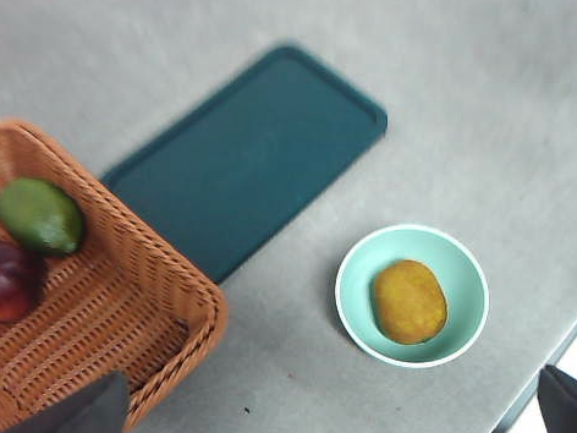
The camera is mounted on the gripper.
**Turning the image 90 degrees clockwise, in which half would the green fruit @ (x=39, y=215) land, top or bottom?
A) top
B) bottom**
A

**Would the brown wicker basket @ (x=128, y=307) mostly fit inside a crop of the image's left half?
A) yes
B) no**
A

**To put the red apple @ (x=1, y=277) at the image centre by sliding the object itself, should it move right or left?
A) right
B) left**
A

